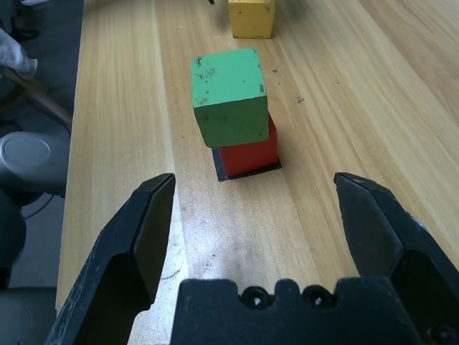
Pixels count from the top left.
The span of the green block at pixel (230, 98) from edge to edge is 4 cm.
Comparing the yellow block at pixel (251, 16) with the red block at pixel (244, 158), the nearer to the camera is the red block.
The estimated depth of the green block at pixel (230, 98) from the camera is 15 cm.
